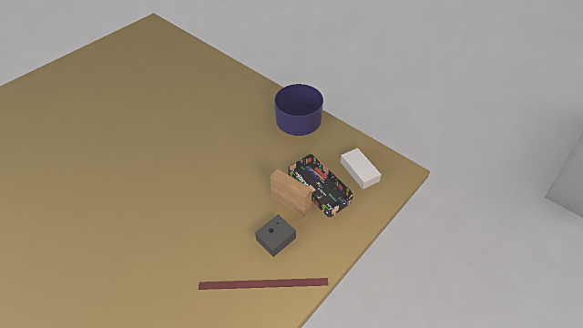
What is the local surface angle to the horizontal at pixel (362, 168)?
0°
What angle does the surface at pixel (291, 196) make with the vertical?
0°
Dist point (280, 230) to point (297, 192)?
8.4 cm
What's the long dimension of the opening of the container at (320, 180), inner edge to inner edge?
14.9 cm
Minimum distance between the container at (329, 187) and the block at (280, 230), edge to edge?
8.6 cm
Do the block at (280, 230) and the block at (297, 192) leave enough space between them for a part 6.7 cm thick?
no
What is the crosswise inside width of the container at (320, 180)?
6.9 cm
